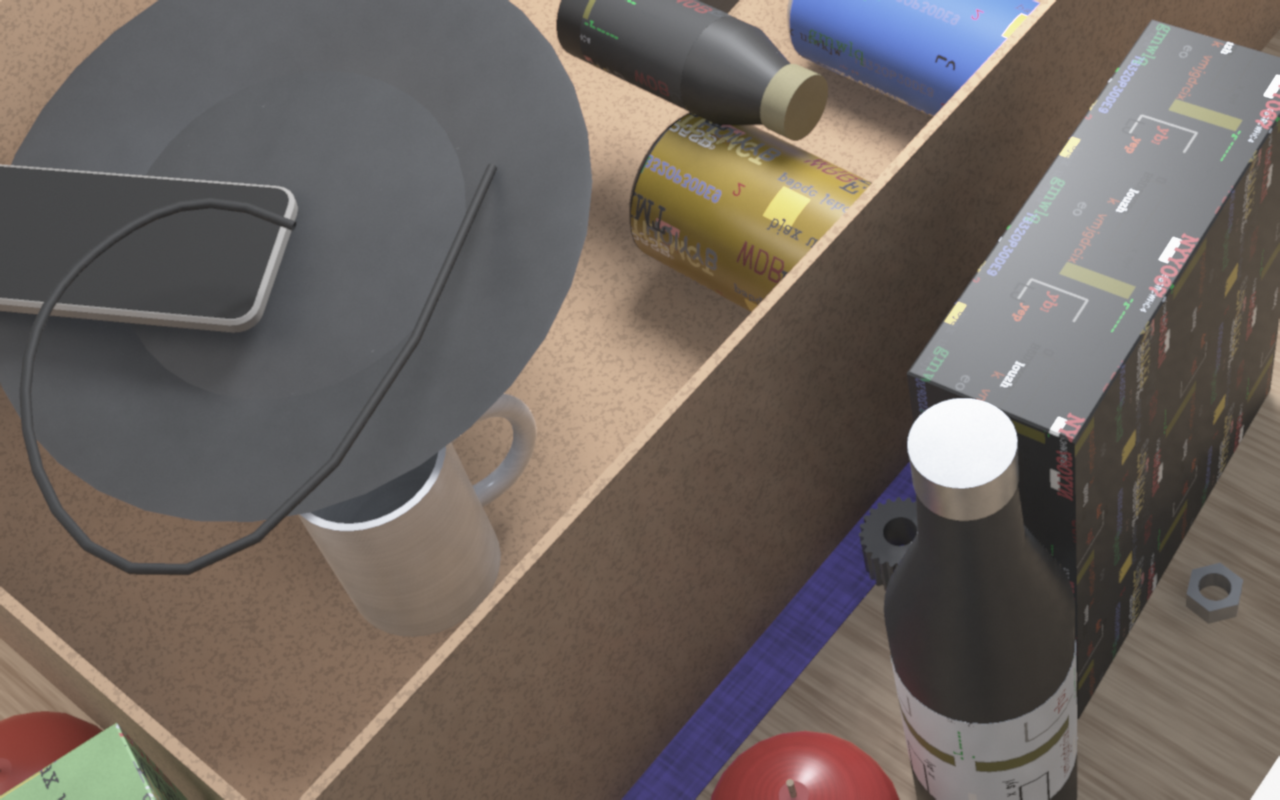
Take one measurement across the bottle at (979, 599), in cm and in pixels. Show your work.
Physical size: about 5.8 cm
Opposite edges: (884, 602), (1073, 598)
Size in pixels = sqrt((1073 - 884)^2 + (602 - 598)^2) = 189 px
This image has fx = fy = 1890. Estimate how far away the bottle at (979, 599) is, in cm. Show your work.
Depth = focal length * physical size / size in pixels = 1890 * 5.8 / 189 = 58.0 cm
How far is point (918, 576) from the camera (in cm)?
57.4
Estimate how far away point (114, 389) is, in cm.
78.0
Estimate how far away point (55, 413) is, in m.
0.777
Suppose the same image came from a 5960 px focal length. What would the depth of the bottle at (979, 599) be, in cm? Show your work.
Depth = focal length * physical size / size in pixels = 5960 * 5.8 / 189 = 182.9 cm
